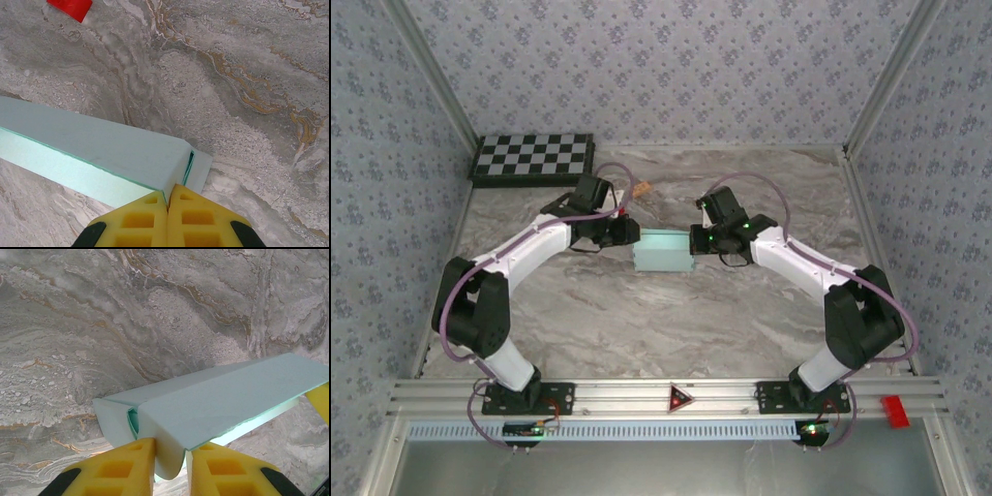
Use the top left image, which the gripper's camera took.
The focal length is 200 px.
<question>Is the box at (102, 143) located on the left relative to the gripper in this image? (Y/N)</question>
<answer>Y</answer>
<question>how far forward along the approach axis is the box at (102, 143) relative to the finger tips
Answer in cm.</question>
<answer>Roughly 2.4cm</answer>
